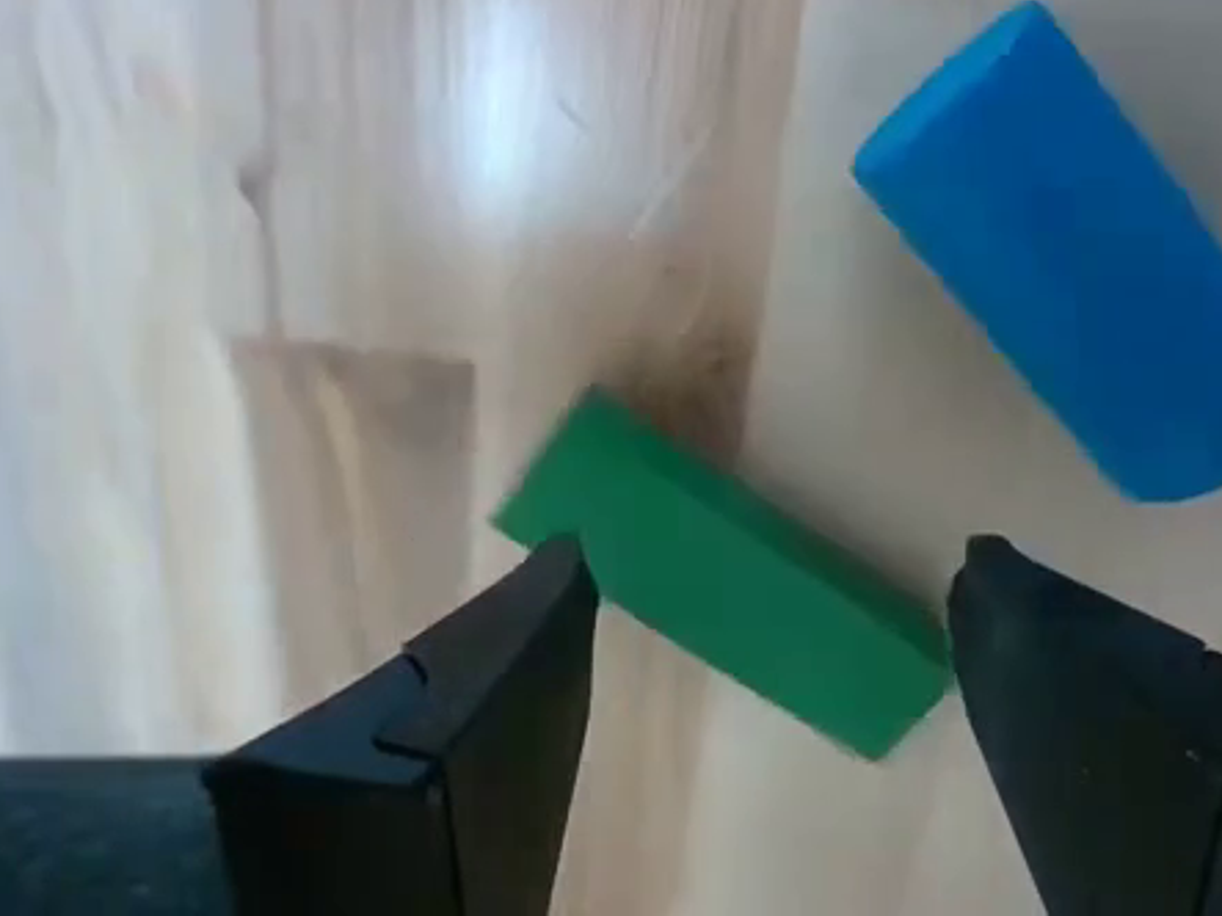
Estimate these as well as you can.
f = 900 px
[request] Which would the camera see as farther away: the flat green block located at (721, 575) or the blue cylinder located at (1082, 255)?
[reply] The flat green block
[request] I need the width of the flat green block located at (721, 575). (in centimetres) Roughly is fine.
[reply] 3 centimetres
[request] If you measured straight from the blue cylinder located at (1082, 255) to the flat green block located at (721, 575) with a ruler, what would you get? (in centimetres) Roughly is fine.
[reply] 7 centimetres
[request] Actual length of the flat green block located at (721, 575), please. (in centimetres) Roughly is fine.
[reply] 8 centimetres
